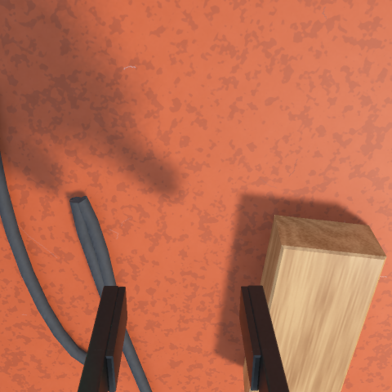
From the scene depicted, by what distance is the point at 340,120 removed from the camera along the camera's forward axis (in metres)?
0.190

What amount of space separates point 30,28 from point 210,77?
6.9cm

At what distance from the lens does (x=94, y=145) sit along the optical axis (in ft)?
0.648

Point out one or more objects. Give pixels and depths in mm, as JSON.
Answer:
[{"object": "block", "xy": [319, 297], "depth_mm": 196}]

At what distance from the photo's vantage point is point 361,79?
18.2 centimetres

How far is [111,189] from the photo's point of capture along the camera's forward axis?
0.206 meters

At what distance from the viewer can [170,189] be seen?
0.674ft

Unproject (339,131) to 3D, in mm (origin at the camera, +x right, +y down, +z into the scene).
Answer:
(56, -26, 192)

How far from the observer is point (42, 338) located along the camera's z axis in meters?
0.246

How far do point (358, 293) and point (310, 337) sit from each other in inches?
1.13

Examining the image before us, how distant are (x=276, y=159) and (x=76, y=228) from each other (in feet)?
0.297

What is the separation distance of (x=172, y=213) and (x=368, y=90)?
9.3 cm

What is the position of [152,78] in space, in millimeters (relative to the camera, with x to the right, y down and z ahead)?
(-17, -45, 184)

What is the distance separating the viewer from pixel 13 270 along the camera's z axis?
0.227 meters

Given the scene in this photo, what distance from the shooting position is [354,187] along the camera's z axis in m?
0.202
